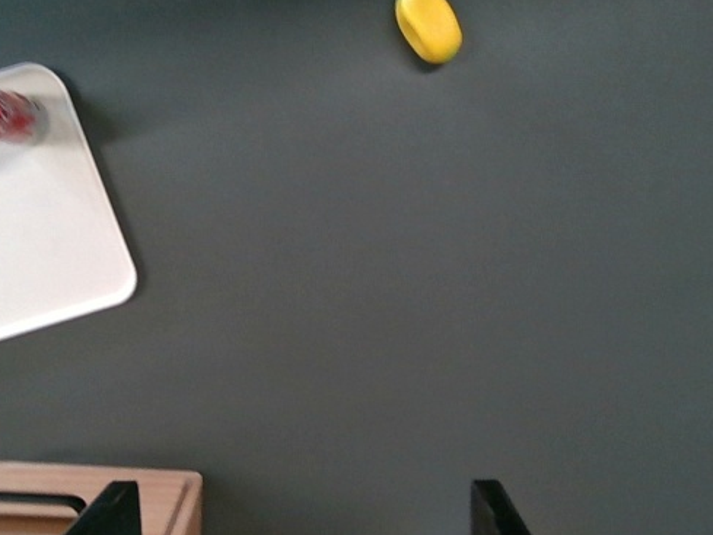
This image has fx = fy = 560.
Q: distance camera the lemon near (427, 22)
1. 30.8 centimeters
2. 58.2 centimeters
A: 2
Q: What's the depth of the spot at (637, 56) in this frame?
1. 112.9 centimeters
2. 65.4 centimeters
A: 2
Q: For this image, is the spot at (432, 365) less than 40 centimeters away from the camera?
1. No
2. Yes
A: 1
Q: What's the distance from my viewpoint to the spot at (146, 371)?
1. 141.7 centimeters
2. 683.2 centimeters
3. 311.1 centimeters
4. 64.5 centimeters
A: 4
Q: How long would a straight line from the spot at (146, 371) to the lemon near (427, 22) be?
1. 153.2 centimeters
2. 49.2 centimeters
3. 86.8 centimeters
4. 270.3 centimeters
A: 2
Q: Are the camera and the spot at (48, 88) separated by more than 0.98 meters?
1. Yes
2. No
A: 2
